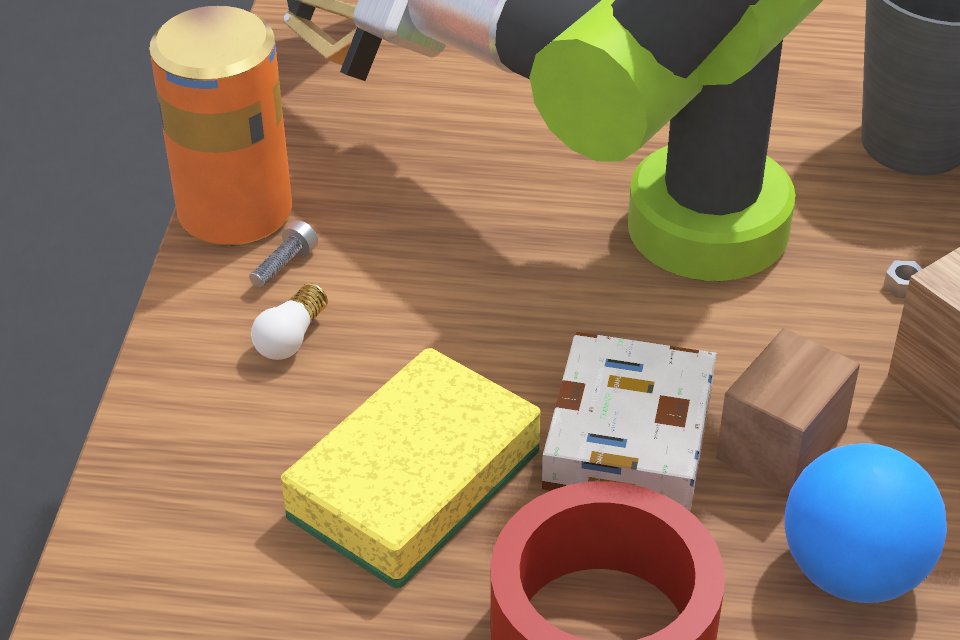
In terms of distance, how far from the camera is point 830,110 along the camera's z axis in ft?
3.448

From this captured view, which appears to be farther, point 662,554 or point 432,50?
point 432,50

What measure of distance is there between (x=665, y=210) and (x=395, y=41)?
0.177 metres

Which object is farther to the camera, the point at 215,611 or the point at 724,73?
the point at 724,73

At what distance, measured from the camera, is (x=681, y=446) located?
0.814 metres

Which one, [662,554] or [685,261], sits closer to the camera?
[662,554]

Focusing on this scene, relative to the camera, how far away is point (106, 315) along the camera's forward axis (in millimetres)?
1984

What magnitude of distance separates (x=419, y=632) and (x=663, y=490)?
136mm

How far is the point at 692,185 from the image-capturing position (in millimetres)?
917

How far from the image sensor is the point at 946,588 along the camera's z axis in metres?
0.785

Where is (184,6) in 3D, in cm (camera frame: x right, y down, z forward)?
(-42.7, -45.3, 245.3)

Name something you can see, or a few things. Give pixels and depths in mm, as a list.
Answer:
- block (786, 410): 801 mm
- bulb (287, 323): 879 mm

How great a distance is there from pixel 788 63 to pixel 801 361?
1.063ft

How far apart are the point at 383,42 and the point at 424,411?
362mm

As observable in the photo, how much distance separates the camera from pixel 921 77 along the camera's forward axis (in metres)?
0.949

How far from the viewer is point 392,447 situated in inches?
31.83

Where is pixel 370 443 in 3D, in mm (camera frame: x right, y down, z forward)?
(-52, 59, 810)

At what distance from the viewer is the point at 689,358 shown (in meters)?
0.857
